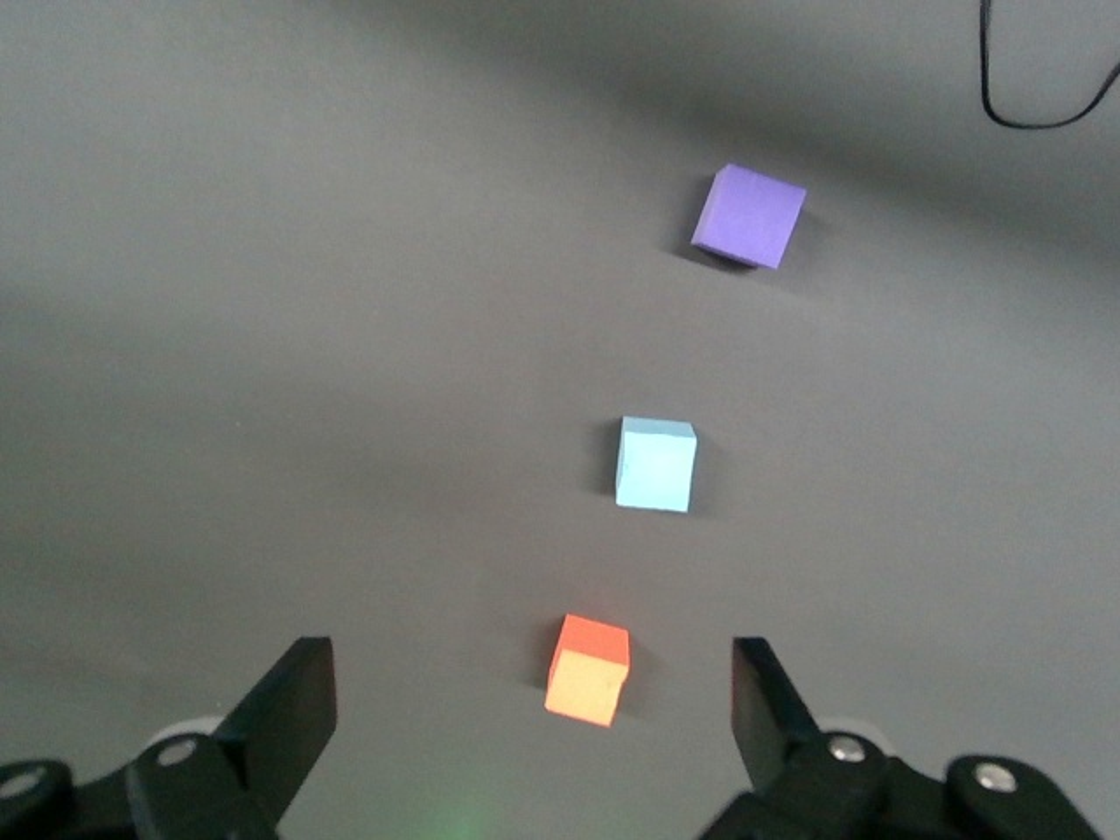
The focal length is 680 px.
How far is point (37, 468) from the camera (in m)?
0.643
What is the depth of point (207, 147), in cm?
57.1
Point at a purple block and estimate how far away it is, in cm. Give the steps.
Position in the image: (748, 217)
Edges: (705, 201), (791, 232)
Apparent span = √((791 − 705)² + (232 − 201)²) = 91 px
True span ≈ 6.8 cm
Distance from the camera = focal length × true span ÷ apparent span = 680 × 6.8 ÷ 91 = 50.8 cm
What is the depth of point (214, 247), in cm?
58.9
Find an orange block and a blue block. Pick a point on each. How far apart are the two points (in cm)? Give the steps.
Orange block: at (588, 669), depth ≈ 58.9 cm
Blue block: at (658, 447), depth ≈ 53.9 cm
Gap in the image plane ≈ 20.3 cm
Depth gap = 58.9 − 53.9 = 5.0 cm
Total distance = √(gap in the image plane² + depth gap²) = √(20.3² + 5.0²) = 20.9 cm
